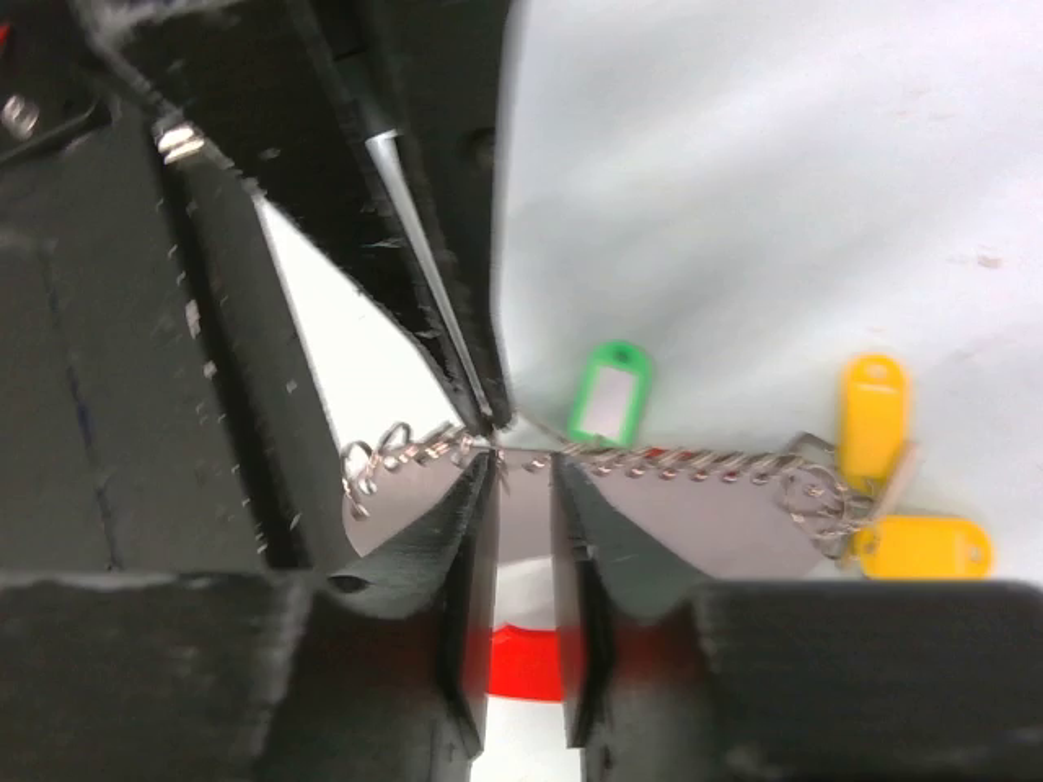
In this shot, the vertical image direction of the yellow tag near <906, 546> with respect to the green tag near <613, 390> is down.
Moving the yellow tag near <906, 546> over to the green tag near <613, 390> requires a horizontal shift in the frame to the left.
